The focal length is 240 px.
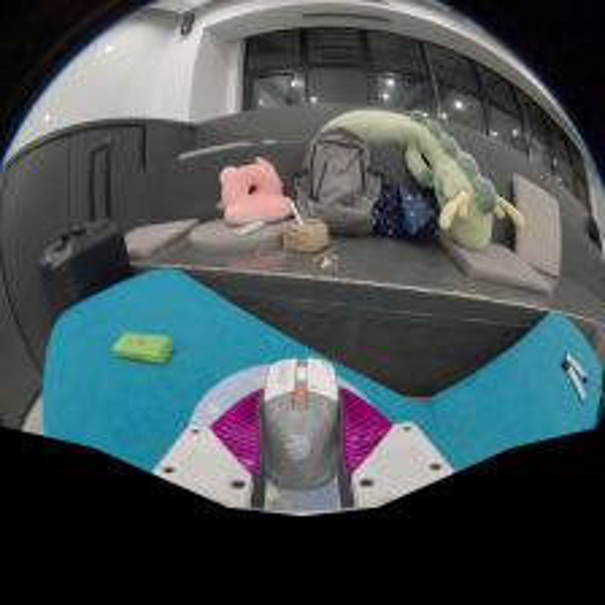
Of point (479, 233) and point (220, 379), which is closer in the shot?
point (220, 379)

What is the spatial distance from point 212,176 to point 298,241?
2.409ft

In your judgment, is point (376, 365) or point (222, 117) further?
point (222, 117)

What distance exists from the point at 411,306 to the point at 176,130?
1836 millimetres

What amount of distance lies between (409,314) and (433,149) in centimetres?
68.5

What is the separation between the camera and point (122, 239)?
22.67 inches

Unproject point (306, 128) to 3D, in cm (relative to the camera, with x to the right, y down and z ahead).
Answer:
(2.5, -117.9, 128.9)

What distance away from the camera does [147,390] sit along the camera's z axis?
0.24 meters

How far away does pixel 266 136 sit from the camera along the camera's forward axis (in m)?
1.36

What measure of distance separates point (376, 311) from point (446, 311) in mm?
181

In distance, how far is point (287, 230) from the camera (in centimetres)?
70.8

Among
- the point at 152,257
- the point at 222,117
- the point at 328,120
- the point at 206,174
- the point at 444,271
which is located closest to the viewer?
the point at 444,271

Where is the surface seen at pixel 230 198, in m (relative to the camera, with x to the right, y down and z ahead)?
(-0.304, -0.437, 0.903)

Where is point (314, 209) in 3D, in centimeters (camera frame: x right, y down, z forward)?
(4.2, -32.9, 80.0)

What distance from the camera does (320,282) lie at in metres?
0.55

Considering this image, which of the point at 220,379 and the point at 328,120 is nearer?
the point at 220,379

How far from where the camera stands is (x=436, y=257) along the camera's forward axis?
0.70m

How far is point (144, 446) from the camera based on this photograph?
0.17 meters

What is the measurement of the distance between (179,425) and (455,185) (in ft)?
3.02

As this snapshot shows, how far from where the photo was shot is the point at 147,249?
2.385 feet

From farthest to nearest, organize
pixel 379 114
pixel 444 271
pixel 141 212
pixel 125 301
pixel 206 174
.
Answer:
pixel 141 212
pixel 206 174
pixel 379 114
pixel 444 271
pixel 125 301

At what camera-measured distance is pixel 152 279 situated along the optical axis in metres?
0.54

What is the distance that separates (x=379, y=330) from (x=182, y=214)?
121.3 centimetres
